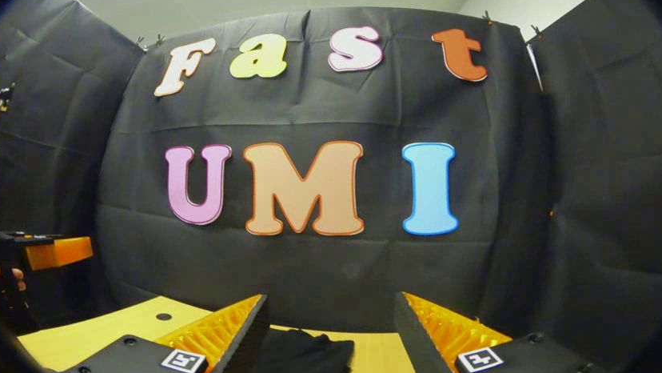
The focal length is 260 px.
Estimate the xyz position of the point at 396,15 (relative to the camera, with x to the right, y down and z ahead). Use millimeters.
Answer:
(267, -798, 846)

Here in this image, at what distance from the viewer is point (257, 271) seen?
74.0 cm

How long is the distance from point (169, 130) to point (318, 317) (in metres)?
0.889

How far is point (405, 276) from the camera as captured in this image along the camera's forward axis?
0.683m

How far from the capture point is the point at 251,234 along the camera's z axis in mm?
759

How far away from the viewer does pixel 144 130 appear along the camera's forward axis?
80.5 cm

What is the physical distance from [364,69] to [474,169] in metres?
0.510

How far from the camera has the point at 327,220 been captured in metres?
0.736

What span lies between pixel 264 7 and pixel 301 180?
1.070m

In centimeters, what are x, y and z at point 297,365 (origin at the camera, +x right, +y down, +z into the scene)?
(-7.1, 42.8, 43.4)

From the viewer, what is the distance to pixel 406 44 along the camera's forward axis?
0.813 meters

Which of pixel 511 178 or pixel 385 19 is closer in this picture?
pixel 511 178

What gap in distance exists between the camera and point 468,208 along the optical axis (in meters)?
0.697

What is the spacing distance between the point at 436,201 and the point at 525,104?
584mm

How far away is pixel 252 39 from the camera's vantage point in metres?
0.863

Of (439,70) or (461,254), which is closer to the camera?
(461,254)

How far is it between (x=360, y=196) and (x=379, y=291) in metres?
0.315

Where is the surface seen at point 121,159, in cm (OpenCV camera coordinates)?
(-80.7, -13.3, 77.9)

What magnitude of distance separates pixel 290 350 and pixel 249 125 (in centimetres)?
75.3

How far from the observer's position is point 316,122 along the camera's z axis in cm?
79.1

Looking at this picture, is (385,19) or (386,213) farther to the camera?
(385,19)
